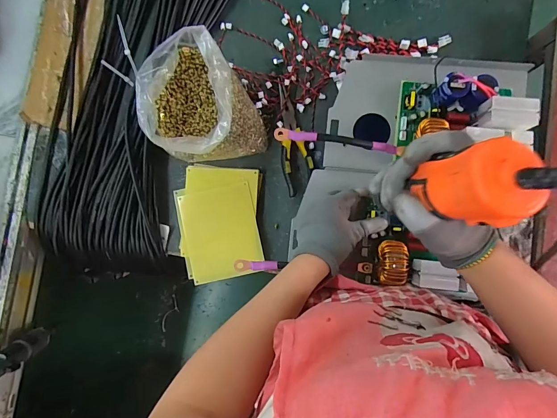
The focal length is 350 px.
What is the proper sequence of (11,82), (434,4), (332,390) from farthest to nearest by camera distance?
1. (11,82)
2. (434,4)
3. (332,390)

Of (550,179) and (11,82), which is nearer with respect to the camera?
(550,179)

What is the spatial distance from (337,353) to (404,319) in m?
0.098

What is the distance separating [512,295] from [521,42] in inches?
19.09

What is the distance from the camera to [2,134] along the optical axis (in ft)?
2.114

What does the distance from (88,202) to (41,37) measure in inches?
12.53

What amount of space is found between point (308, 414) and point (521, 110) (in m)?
0.434

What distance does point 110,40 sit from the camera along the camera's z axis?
63.6 centimetres

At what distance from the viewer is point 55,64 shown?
2.066 feet

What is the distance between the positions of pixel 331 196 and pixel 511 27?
0.440 meters

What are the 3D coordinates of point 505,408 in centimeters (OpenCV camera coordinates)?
(11.5, 10.1, 17.8)

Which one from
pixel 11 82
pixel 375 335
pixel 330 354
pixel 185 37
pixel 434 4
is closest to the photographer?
pixel 330 354

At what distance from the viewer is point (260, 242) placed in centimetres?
58.9

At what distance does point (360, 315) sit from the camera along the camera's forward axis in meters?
0.309

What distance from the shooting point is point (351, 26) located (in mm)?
603

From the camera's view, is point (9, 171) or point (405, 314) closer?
point (405, 314)

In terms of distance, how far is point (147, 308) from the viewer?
1334mm

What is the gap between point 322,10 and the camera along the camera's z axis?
605 mm

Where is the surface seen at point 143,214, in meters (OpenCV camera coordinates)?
(-0.225, 0.009, 0.582)

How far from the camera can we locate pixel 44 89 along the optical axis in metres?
0.627

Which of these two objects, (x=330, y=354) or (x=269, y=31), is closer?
(x=330, y=354)

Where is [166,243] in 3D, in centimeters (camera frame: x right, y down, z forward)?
(-19.6, 6.1, 61.3)

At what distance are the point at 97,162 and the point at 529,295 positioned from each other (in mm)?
644
